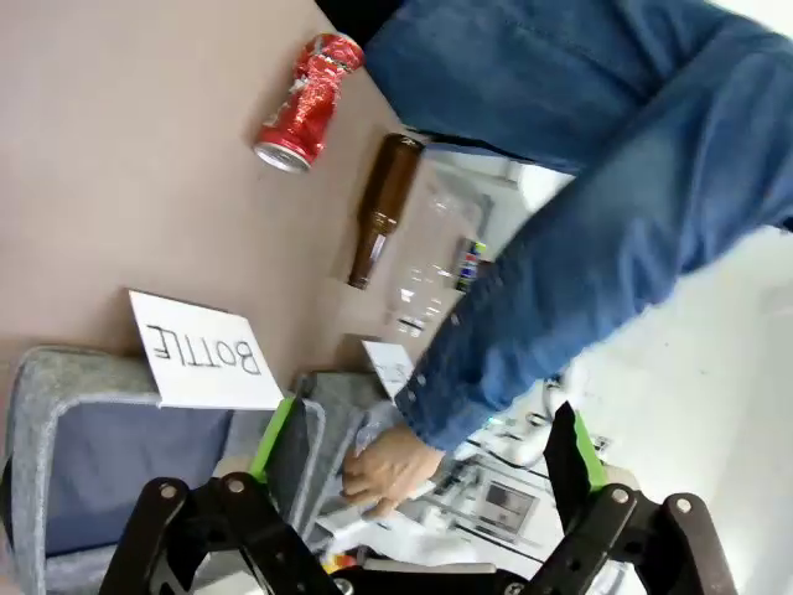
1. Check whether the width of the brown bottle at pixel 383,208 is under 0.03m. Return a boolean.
False
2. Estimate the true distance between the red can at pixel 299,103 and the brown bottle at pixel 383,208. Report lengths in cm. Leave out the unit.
19.5
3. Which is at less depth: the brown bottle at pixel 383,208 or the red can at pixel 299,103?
red can
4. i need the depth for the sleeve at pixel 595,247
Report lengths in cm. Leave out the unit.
34.2
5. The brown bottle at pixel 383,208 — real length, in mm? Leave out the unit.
195
